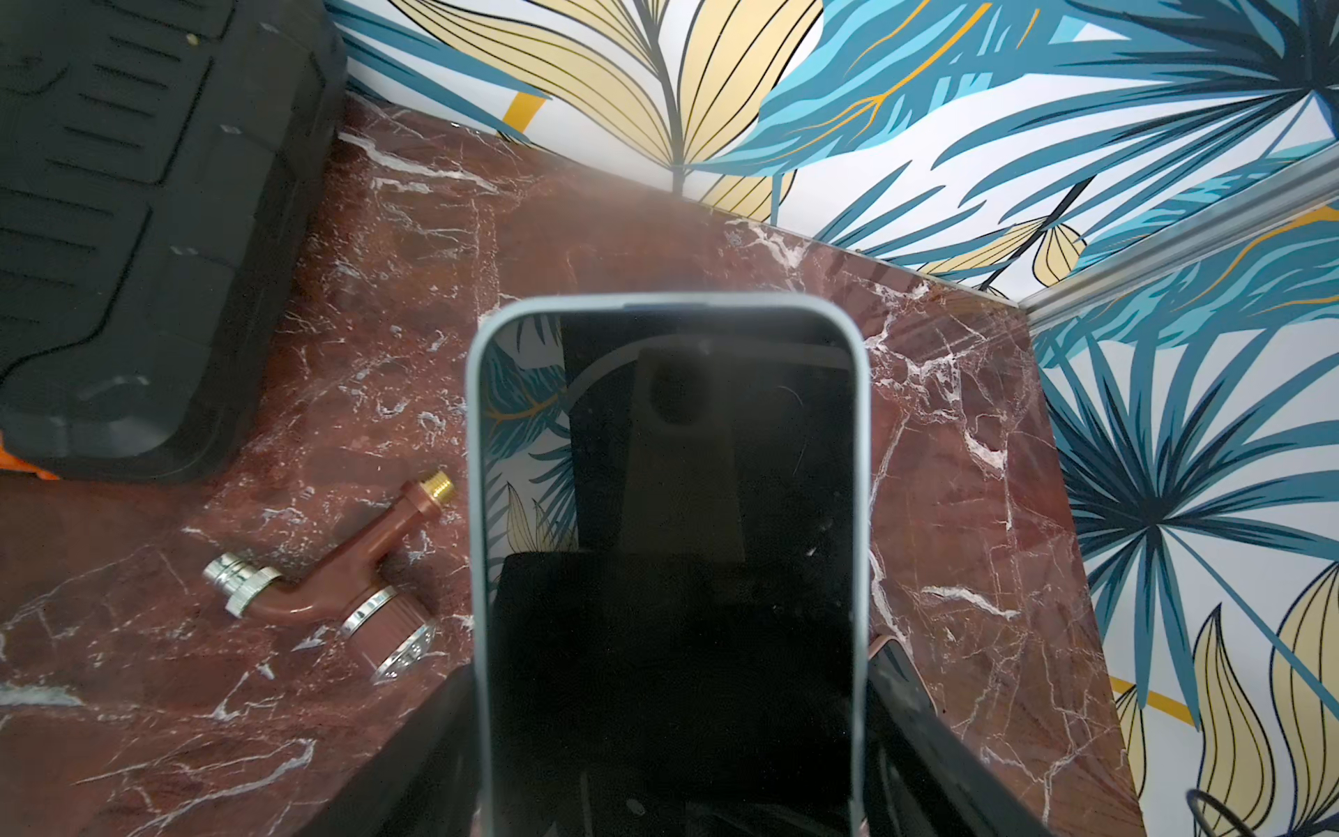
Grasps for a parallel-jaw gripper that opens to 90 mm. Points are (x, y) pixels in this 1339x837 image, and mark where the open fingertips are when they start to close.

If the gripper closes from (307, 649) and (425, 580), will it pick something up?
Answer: Yes

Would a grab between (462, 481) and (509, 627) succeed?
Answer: No

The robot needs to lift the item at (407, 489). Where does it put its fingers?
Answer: [[341, 523], [393, 689]]

